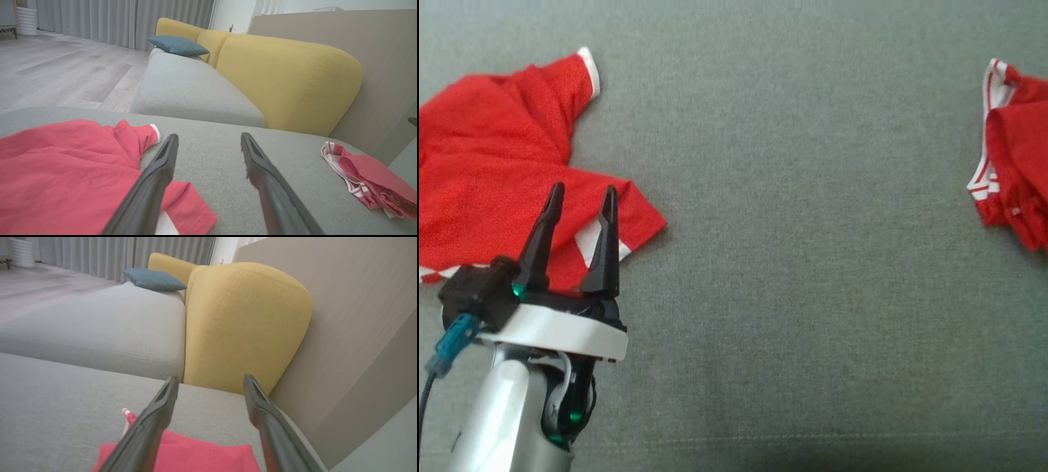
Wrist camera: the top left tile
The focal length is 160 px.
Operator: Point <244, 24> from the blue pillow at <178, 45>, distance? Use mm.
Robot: 836
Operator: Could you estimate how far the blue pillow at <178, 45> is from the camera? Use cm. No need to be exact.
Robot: 151
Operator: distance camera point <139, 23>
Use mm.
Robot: 3023
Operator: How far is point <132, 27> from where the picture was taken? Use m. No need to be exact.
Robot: 2.98
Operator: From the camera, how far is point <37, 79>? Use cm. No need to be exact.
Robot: 114
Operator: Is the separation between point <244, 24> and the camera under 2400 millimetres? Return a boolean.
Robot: true
